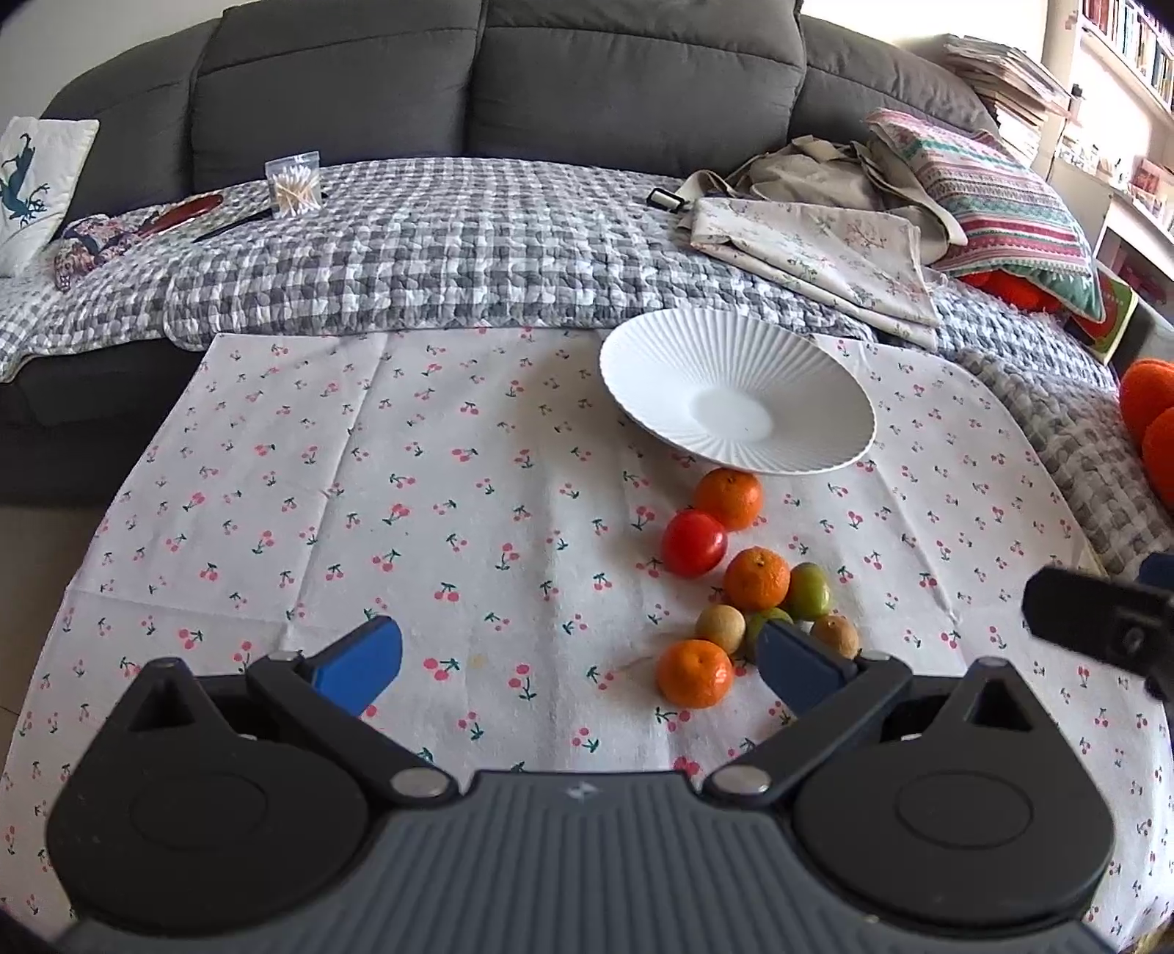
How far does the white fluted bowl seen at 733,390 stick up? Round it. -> approximately 3 cm
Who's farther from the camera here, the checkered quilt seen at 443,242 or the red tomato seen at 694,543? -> the checkered quilt
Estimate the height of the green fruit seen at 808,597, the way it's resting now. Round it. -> approximately 2 cm
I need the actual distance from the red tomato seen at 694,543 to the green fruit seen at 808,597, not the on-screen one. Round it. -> approximately 7 cm
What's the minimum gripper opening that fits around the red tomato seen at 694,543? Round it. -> approximately 4 cm
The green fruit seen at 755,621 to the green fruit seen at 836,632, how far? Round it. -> approximately 5 cm
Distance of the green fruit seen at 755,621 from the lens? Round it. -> approximately 27 cm
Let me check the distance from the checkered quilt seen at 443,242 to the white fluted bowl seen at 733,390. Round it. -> approximately 31 cm
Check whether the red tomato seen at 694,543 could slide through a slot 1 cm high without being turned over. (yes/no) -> no
